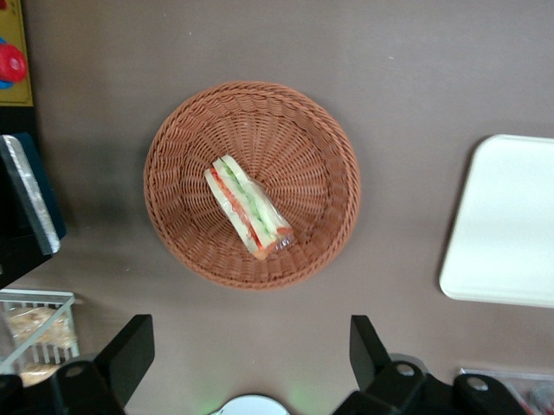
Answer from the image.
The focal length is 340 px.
(1) How far forward along the gripper's axis does the basket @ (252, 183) sit relative to the gripper's fingertips?
1: 29.0 cm
2: 104.1 cm
3: 55.0 cm
4: 15.3 cm
Solution: 1
(2) How far is the sandwich from the fingertips, broken down into sideways, up-down and forward-back?
1: left by 2.5 cm, up by 1.2 cm, forward by 26.2 cm
2: right by 2.5 cm, up by 1.2 cm, forward by 26.2 cm
Solution: 1
(3) how far left right up down to get on the basket
1: left by 2.2 cm, down by 4.2 cm
2: left by 2.2 cm, up by 4.2 cm
3: right by 2.2 cm, up by 4.2 cm
4: right by 2.2 cm, down by 4.2 cm
Solution: 2
